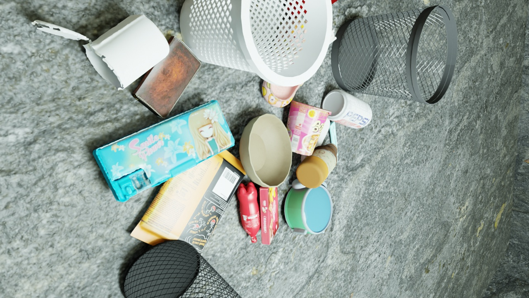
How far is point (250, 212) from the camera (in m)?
0.80
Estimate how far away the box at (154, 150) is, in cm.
63.9
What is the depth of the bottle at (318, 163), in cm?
91.4
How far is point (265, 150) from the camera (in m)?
0.77
